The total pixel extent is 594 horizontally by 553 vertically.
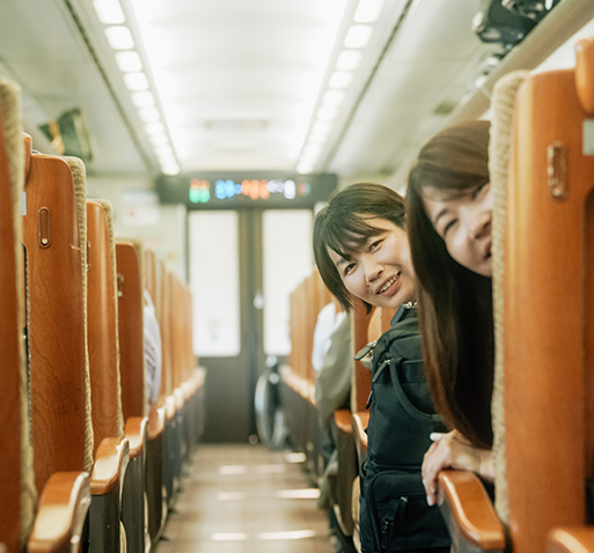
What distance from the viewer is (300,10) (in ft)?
14.5

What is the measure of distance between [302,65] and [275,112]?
1127 millimetres

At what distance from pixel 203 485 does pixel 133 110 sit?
2969 mm

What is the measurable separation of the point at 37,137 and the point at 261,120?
2.59m

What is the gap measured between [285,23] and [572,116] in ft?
12.7

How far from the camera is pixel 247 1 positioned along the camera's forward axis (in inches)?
169

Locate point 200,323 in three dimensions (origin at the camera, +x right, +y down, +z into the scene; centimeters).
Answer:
(-106, 52, 802)

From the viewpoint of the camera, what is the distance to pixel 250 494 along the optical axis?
16.6 feet

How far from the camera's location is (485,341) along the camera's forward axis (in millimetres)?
1390

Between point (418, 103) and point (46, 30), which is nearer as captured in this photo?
point (46, 30)

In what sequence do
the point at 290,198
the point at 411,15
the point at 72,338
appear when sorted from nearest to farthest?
the point at 72,338, the point at 411,15, the point at 290,198

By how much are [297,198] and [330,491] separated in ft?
16.6

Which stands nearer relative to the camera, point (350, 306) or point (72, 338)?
point (72, 338)

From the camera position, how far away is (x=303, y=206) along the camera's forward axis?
808 cm

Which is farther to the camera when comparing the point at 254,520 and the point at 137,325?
the point at 254,520

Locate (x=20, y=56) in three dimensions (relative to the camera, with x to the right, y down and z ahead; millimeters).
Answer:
(-1777, -1416, 4677)

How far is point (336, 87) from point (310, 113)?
0.79 m

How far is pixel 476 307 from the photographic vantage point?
55.1 inches

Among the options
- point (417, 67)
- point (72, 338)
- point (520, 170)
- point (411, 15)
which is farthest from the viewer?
point (417, 67)

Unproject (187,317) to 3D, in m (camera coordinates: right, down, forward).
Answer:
(-0.94, 0.35, 6.21)

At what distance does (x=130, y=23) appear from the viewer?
4191 mm

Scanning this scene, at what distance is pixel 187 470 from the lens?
5.95 metres

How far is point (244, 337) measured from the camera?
26.1 feet
